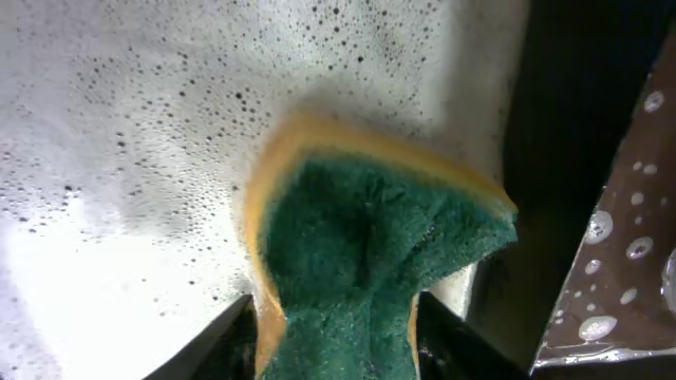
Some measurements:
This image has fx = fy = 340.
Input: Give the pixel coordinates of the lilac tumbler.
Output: no lilac tumbler in view
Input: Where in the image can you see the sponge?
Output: (370, 243)
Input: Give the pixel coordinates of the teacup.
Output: not in the image
